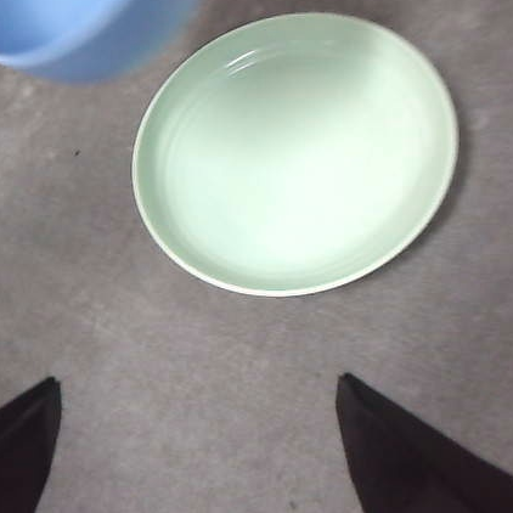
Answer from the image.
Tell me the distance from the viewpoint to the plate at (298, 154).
About 36.6 cm.
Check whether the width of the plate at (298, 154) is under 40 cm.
yes
